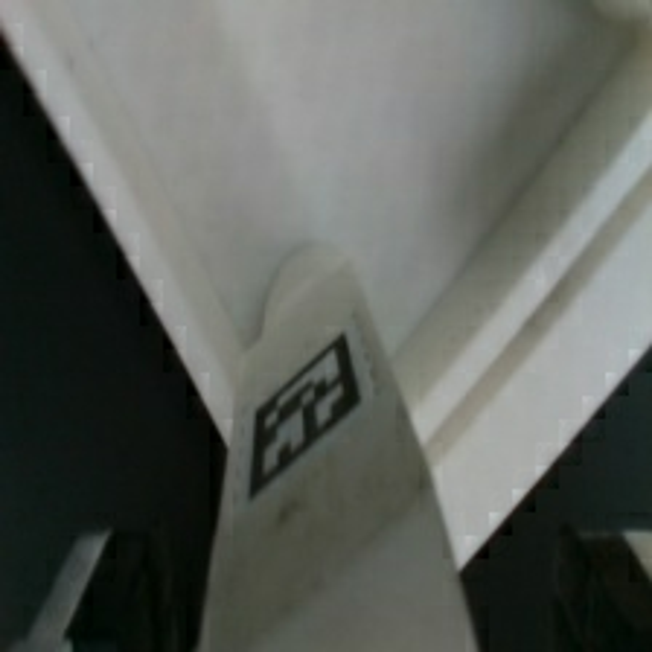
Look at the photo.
the spot at (537, 135) depth value = 143 mm
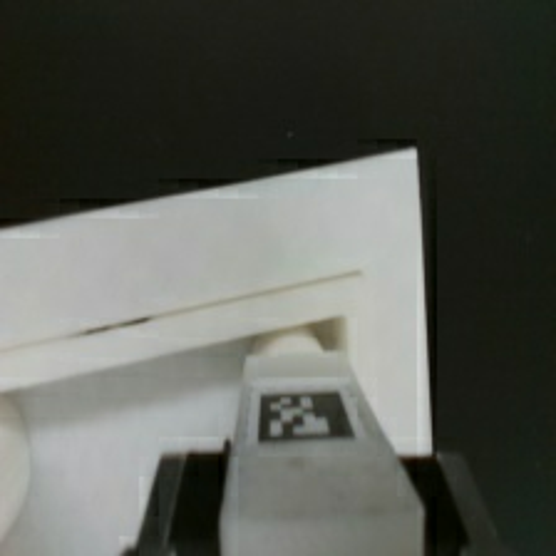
the spot at (467, 333) depth value = 164 mm
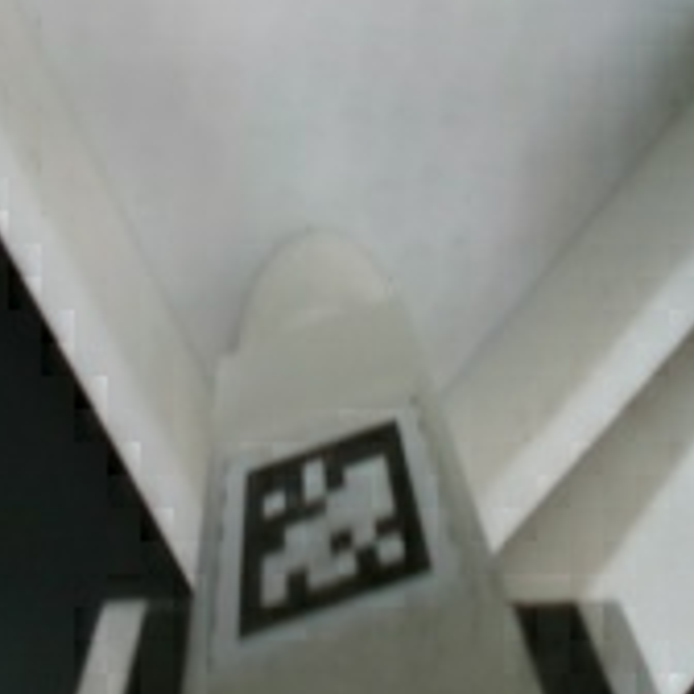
the spot at (340, 179) depth value = 131 mm
